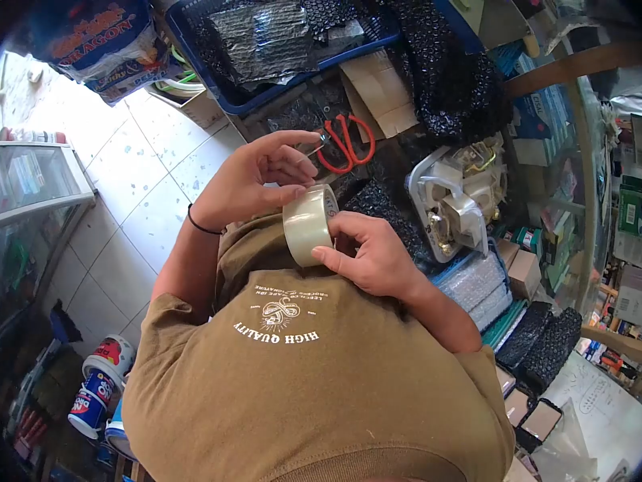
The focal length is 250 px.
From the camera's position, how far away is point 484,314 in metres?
0.485

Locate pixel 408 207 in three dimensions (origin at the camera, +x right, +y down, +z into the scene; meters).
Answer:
(0.187, -0.073, 0.503)

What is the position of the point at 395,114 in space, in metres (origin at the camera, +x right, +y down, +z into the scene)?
(0.131, -0.224, 0.382)

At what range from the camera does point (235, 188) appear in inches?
8.75

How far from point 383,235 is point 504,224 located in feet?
1.945

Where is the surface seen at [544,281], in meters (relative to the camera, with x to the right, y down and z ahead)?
(0.793, 0.139, 0.595)

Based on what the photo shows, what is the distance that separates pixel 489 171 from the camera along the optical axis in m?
0.411

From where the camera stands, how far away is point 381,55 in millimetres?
355

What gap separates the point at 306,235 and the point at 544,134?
1.831ft

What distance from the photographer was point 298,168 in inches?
10.62

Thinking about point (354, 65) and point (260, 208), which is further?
point (354, 65)

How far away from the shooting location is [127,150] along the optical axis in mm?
904

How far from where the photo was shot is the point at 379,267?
0.233m

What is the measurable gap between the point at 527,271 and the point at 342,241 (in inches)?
20.48

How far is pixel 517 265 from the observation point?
0.476m

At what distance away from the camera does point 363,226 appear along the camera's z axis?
0.240 metres

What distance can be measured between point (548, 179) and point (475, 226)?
361 millimetres

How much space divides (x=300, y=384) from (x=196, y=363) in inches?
3.03

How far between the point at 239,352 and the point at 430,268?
533mm
